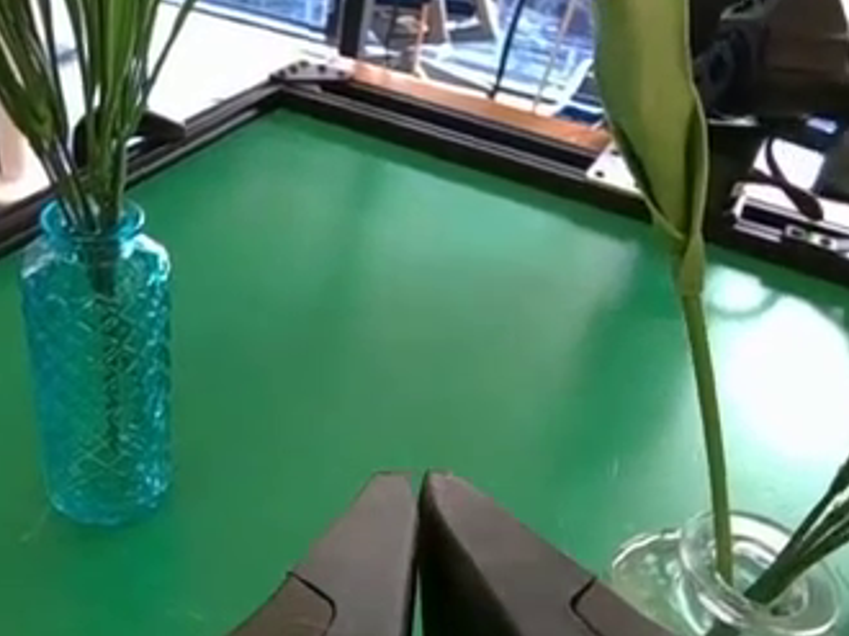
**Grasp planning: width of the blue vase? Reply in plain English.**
The blue vase: about 49 millimeters.

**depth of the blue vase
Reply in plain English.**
The blue vase sits about 276 millimeters away.

